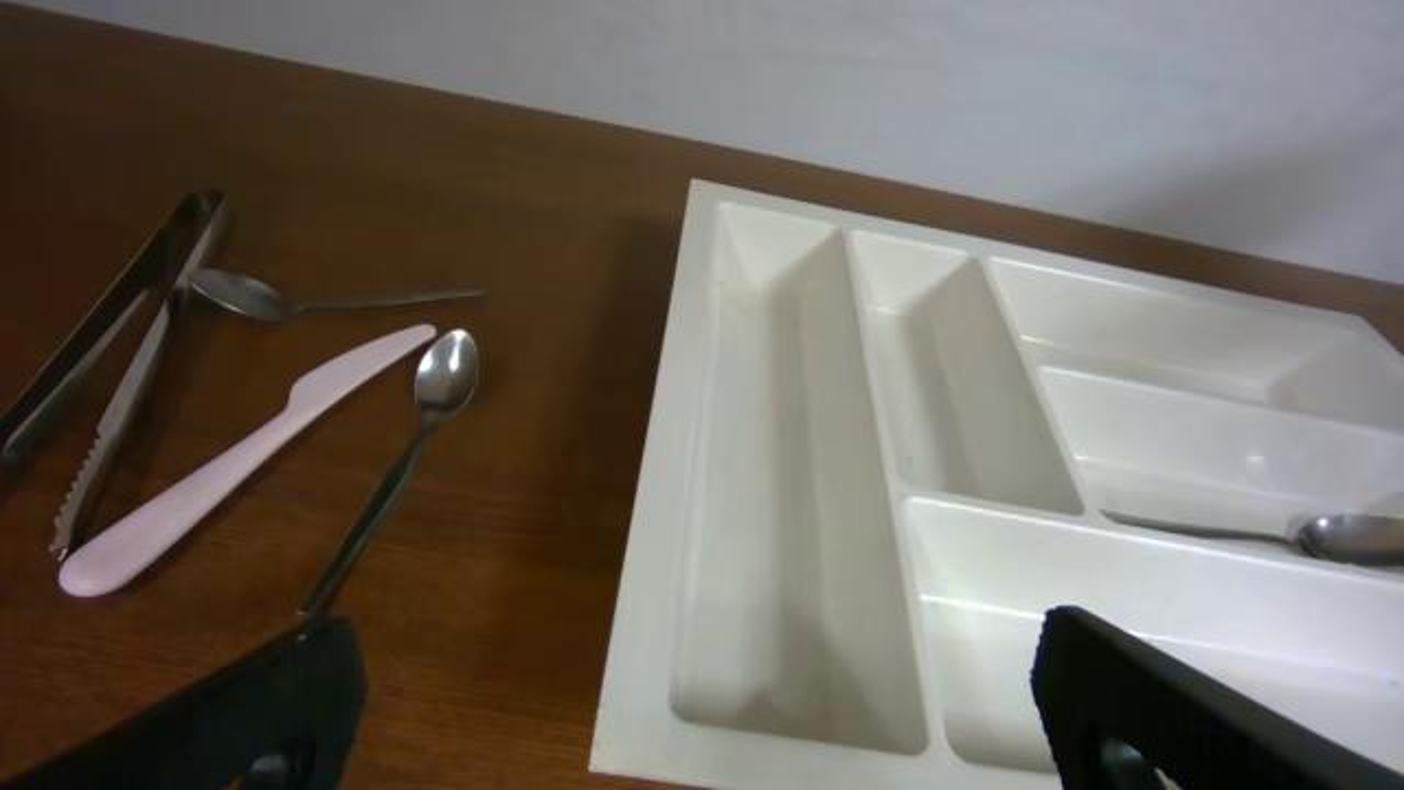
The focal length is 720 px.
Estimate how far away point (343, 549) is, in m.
0.253
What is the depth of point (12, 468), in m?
0.252
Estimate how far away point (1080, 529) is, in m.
0.261
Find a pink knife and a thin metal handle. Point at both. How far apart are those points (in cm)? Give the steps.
Pink knife: pixel (134, 540), depth ≈ 23.4 cm
Thin metal handle: pixel (398, 475), depth ≈ 28.2 cm
Offset across the image ≈ 7.0 cm
Depth offset = 28.2 − 23.4 = 4.8 cm
Total distance = √(offset across the image² + depth offset²) = √(7.0² + 4.8²) = 8.5 cm
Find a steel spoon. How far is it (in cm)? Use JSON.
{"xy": [1356, 538], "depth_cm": 34.3}
